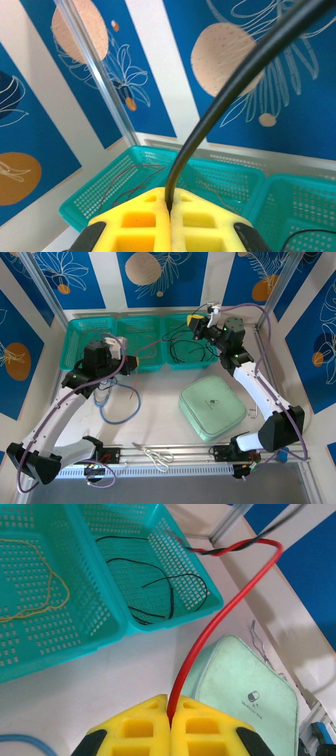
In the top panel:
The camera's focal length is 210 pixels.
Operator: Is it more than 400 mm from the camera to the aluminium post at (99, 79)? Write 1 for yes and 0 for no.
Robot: 1
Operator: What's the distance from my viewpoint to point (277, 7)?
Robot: 33.8 cm
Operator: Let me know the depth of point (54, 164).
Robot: 71.5 cm
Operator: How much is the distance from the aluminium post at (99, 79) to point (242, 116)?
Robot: 55.0 cm
